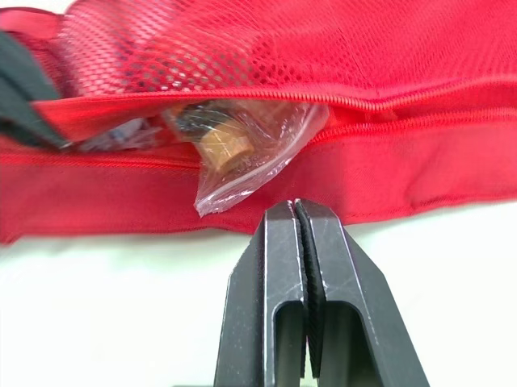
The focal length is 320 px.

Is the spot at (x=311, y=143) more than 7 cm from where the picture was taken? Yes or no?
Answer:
Yes
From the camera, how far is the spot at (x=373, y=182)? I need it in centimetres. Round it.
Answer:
About 11 cm
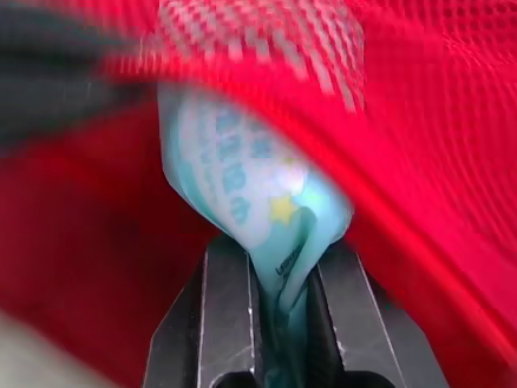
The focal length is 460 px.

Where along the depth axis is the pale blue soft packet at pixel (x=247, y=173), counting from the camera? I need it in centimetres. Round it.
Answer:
About 7 cm
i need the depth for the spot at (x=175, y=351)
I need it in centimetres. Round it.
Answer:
About 6 cm
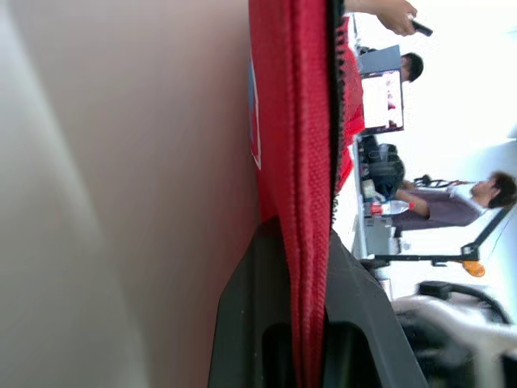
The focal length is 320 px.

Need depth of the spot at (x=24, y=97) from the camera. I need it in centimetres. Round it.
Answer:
About 7 cm
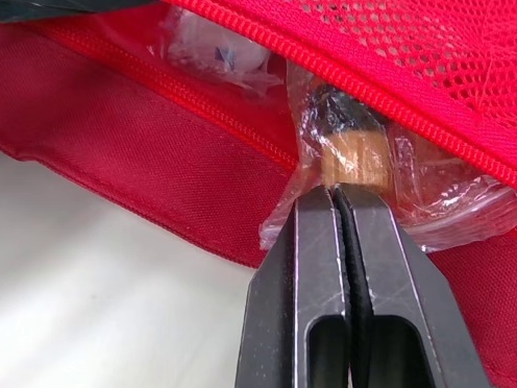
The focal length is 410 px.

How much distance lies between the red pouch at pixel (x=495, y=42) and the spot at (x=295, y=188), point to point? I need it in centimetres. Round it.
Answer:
About 8 cm
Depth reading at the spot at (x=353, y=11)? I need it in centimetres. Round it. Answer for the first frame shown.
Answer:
About 13 cm
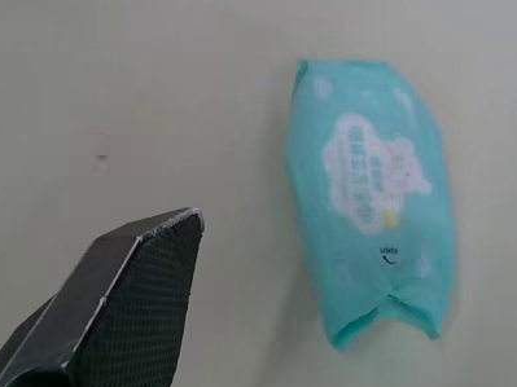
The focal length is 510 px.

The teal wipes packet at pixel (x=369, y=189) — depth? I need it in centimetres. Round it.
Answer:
About 15 cm
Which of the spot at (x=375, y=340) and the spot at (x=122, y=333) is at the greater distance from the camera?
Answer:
The spot at (x=375, y=340)
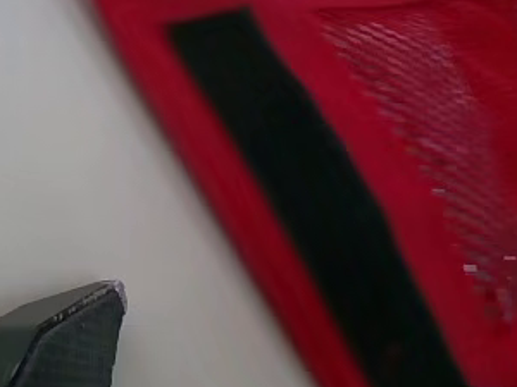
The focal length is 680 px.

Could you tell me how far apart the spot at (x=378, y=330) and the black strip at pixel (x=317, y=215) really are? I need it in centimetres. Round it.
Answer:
About 2 cm
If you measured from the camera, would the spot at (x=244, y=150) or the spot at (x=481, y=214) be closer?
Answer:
The spot at (x=244, y=150)
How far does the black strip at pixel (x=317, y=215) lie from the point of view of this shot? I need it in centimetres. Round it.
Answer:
About 12 cm
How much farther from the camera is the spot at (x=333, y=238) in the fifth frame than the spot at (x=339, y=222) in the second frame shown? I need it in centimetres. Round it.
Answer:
7 cm
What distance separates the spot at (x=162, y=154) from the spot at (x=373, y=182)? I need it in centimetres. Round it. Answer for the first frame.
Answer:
About 8 cm
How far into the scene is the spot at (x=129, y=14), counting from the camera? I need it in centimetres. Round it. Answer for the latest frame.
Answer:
About 12 cm
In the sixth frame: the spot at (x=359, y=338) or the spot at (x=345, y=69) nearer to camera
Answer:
The spot at (x=359, y=338)
